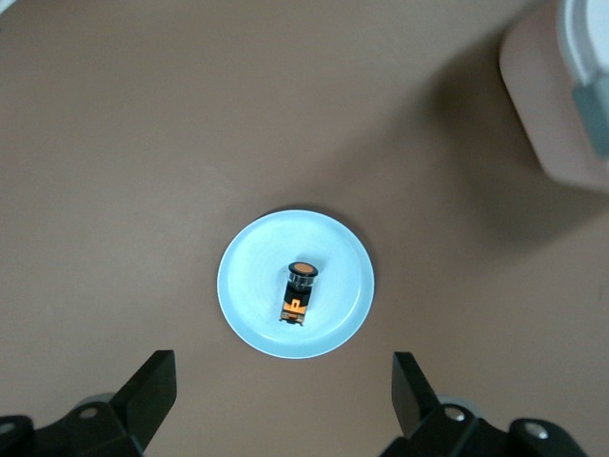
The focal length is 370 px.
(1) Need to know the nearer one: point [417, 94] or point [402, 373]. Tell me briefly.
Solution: Of the two, point [417, 94] and point [402, 373], the one nearest the camera is point [402, 373].
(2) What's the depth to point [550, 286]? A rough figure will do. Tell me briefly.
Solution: The z-distance from the camera to point [550, 286] is 47 cm.
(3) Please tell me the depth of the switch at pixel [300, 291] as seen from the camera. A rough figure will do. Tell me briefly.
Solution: From where the picture was taken, the switch at pixel [300, 291] is about 42 cm away.
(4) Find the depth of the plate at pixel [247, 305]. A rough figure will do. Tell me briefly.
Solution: The distance from the camera to the plate at pixel [247, 305] is 45 cm.
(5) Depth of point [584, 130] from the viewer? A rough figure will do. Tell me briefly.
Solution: The range from the camera to point [584, 130] is 31 cm.
